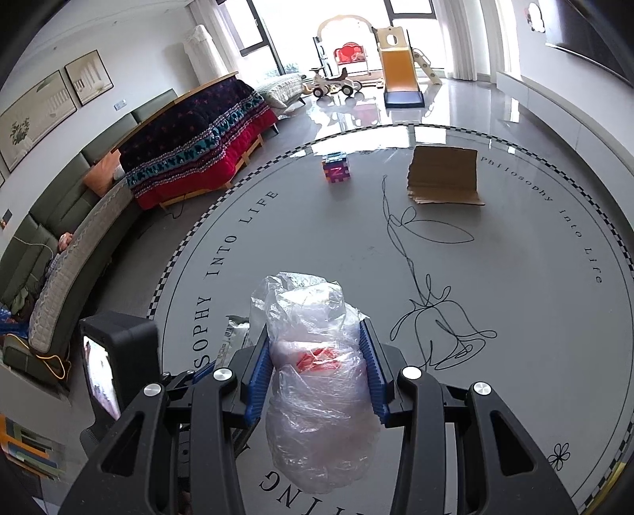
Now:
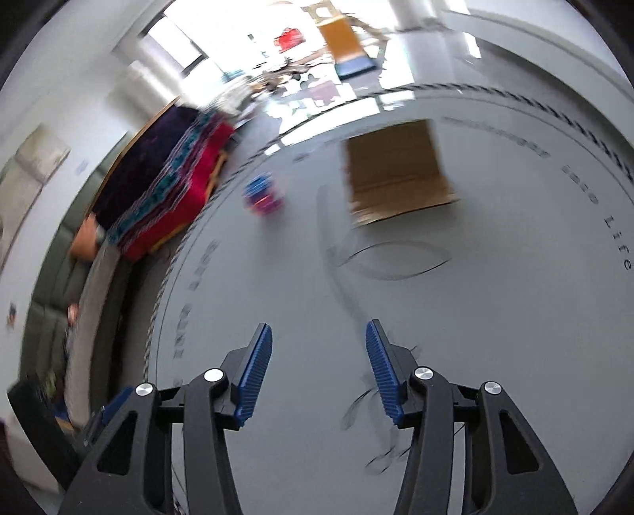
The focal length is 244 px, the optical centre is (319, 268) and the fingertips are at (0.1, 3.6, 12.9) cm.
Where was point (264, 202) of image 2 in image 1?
[337, 171]
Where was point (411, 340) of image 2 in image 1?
[444, 282]
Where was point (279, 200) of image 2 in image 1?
[348, 174]
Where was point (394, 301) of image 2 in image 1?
[435, 255]
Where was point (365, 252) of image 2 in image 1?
[418, 221]
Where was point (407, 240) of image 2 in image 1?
[446, 222]
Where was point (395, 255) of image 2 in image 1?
[437, 228]
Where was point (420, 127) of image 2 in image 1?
[471, 154]
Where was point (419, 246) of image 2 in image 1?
[453, 227]
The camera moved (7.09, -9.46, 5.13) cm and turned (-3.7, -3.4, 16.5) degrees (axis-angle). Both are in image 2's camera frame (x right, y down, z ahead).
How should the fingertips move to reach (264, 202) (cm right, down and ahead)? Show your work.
Same point in image 1: (337, 171)
Lens distortion: small
Without the rotation = (337, 171) rotated by (3.7, 3.4, -16.5) degrees = (321, 149)
Disparity in x = 321 - 264 = 57 px
Pixels from centre = 321 - 319 = 2 px
Depth = (focal length * move right - pixels from centre * move ahead) / disparity = (244 * 7.09 - 2 * 5.13) / 57 = (1729.96 - 10.26) / 57 = 1719.7 / 57 = 30.2 cm
Right of the camera ≈ -7.1 cm
Down from the camera ≈ -8.5 cm
From the fingertips = (right, down, depth) - fingertips = (-7.1, -8.5, 30.2) - (0.1, 3.6, 12.9) = (-7.2, -12.1, 17.3) cm
Is that point where the fingertips would close? no
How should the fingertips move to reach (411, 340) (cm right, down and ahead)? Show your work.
Same point in image 1: (444, 282)
Lens distortion: too large to triangulate
Depth by eye ≈ 16.5 cm
Right of the camera ≈ 6.8 cm
Down from the camera ≈ 5.4 cm
From the fingertips = (right, down, depth) - fingertips = (6.8, 5.4, 16.5) - (0.1, 3.6, 12.9) = (6.7, 1.8, 3.6) cm
Is that point where the fingertips would close? no
